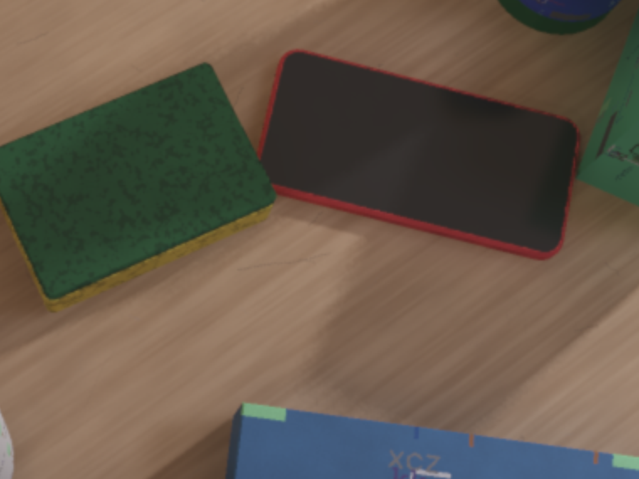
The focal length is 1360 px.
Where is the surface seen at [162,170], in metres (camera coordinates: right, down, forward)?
(-0.066, -0.029, 0.566)

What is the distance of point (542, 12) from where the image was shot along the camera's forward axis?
0.630 m

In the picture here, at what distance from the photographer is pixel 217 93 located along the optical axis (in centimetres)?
57.9

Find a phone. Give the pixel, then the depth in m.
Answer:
[419,155], 0.611 m

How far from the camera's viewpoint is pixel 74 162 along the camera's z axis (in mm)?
561

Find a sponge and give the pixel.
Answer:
(128, 185)

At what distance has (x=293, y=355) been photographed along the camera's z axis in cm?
58.5

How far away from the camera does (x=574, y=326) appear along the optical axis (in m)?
0.610

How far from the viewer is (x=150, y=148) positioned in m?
0.568

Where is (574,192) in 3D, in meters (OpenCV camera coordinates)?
(0.115, -0.021, 0.627)

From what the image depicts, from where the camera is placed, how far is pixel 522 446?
55.1cm

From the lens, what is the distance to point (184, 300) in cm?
58.3
